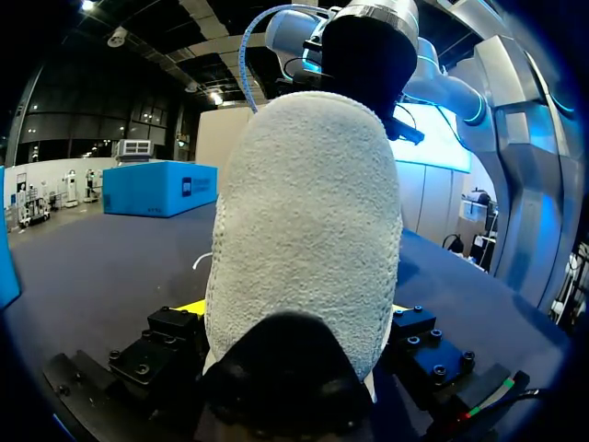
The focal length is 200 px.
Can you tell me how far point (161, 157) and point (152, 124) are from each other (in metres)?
1.126

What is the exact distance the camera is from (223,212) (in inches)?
2.31

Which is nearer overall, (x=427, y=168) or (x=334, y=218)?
(x=334, y=218)

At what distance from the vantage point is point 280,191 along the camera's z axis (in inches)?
2.13

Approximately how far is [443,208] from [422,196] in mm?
376

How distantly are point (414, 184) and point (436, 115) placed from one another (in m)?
0.945

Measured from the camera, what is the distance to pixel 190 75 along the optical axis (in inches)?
144.33

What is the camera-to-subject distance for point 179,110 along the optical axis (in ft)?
15.221

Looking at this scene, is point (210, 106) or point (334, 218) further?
point (210, 106)

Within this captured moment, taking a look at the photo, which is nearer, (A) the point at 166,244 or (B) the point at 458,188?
(A) the point at 166,244

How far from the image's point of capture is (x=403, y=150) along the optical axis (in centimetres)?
161.2

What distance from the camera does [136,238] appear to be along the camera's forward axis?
26.1cm

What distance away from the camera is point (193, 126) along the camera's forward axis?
5.214 metres

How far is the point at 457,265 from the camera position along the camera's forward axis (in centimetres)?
24.1

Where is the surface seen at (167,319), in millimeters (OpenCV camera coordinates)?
(-53, 40, 62)

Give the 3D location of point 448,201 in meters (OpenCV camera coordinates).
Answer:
(2.067, -0.322, 1.966)

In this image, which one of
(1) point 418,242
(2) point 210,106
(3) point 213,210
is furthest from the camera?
(2) point 210,106

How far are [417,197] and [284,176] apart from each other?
2.572 m

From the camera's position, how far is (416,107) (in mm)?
1412

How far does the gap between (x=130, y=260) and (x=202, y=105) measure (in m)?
7.002

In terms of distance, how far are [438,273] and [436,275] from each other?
1.3 centimetres

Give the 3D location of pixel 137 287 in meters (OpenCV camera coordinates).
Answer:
(-0.152, 0.061, 0.138)

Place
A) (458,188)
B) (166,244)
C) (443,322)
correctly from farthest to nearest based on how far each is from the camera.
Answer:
(458,188), (166,244), (443,322)
